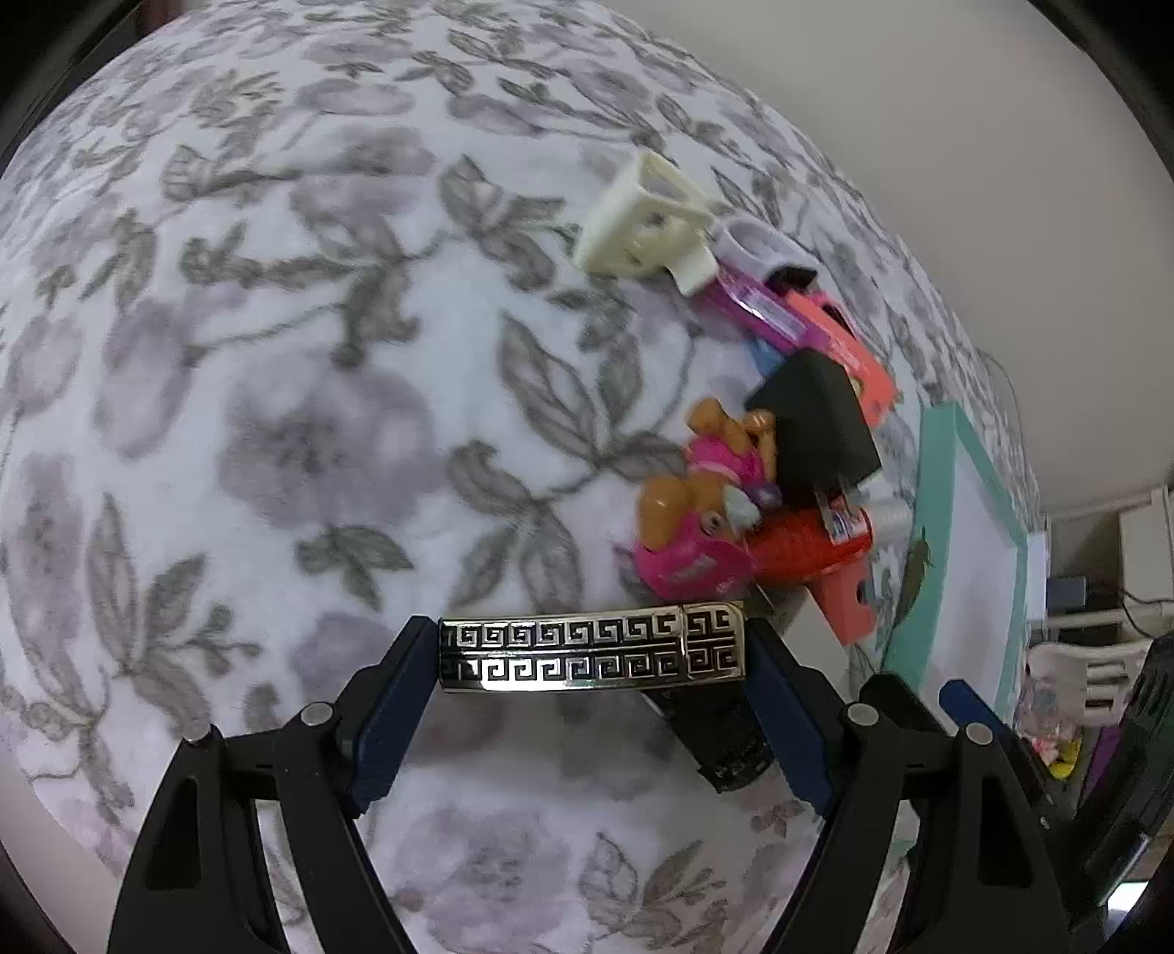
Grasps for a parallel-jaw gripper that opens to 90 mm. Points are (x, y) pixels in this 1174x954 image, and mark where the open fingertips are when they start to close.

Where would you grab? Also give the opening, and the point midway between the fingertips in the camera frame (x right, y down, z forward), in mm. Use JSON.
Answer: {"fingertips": [[559, 200], [732, 291]], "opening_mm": 80, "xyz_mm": [26, -103, 155]}

